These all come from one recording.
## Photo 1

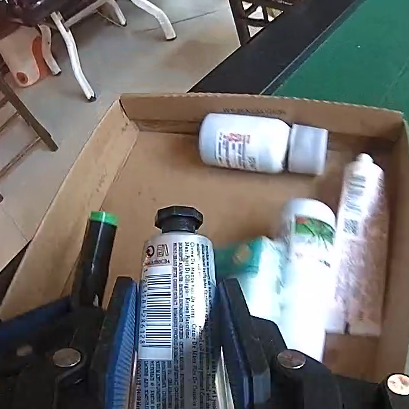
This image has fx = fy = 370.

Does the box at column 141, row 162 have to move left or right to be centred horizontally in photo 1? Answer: right
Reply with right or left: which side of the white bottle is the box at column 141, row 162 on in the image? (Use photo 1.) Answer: left
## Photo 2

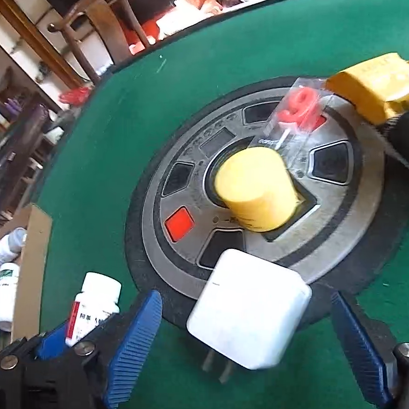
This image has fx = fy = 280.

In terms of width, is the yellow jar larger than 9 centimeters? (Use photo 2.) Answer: no
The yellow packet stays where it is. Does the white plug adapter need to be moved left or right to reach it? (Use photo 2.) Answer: right
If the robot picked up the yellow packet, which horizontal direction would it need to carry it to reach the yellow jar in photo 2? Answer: left
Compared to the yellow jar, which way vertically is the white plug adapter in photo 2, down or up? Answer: down
